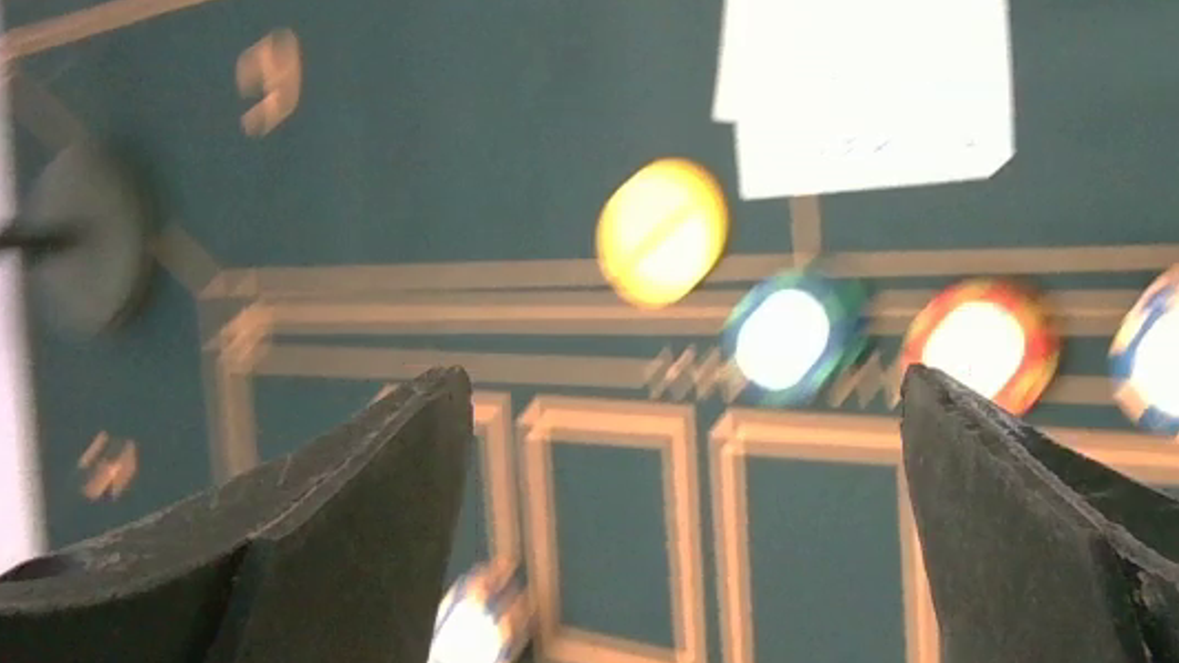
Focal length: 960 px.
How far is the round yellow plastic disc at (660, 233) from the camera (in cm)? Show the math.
Actual size ≈ 5.8 cm
Endpoints: (610, 284), (715, 179)
Size in the image = √((715 − 610)² + (284 − 179)²) = 148 px
Distance from the camera = focal length × actual size ÷ size in the image = 960 × 5.8 ÷ 148 = 37.6 cm
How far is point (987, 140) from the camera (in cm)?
30.1
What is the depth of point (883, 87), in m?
0.32
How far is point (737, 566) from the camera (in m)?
0.36
